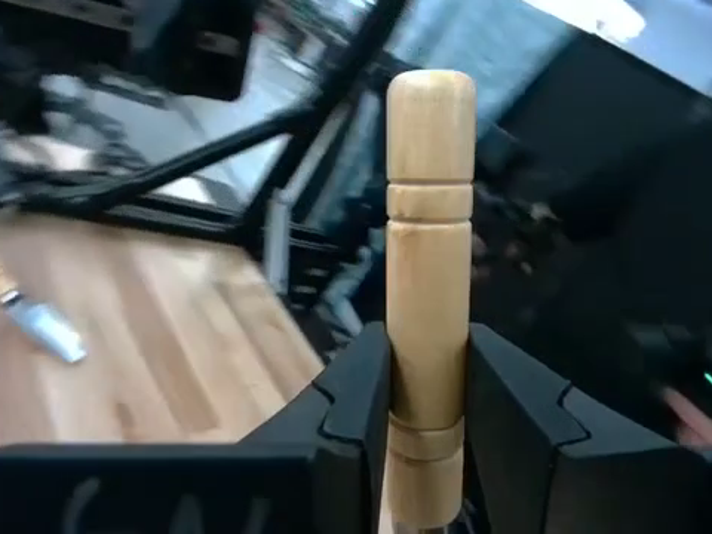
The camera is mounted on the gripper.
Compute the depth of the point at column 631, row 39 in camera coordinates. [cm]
Roughly 214.9 centimeters.
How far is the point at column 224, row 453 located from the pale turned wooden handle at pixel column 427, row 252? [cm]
Roughly 5.9 centimeters.
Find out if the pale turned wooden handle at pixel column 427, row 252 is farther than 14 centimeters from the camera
No.
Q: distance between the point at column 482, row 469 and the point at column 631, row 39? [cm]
Roughly 265.4 centimeters.
